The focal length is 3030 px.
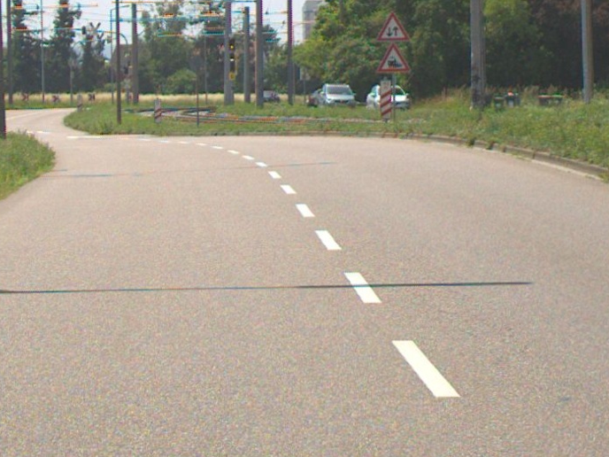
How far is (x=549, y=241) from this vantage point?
84.7 ft

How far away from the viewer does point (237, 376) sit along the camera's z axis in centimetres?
1525

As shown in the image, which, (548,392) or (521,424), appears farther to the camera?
(548,392)

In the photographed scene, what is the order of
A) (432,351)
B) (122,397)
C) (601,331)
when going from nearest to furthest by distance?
(122,397) < (432,351) < (601,331)

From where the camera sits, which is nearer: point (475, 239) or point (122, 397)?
point (122, 397)

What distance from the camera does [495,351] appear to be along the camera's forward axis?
16519mm

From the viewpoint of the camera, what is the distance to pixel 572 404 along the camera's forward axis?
14.0 m

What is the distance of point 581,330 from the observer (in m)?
17.7

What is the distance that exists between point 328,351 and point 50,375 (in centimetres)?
183

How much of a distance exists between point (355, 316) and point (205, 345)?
219 cm

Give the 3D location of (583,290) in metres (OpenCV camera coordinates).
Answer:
(1.89, 0.42, 20.62)

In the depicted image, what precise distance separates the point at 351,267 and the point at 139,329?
5523 mm

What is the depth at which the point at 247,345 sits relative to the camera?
55.3 ft

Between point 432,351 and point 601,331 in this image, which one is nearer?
point 432,351

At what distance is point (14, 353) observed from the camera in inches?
651

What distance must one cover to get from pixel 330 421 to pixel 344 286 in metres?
8.02

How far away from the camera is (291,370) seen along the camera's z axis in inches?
611

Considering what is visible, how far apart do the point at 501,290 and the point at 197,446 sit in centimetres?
859

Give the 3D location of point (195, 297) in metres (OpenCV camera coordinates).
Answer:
(-0.73, 0.46, 20.30)

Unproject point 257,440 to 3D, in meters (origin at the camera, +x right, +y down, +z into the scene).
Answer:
(-0.19, 0.87, 12.54)

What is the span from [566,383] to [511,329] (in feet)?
9.46

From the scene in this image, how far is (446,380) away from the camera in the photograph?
14919 mm

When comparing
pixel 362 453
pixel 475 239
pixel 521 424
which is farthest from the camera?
pixel 475 239
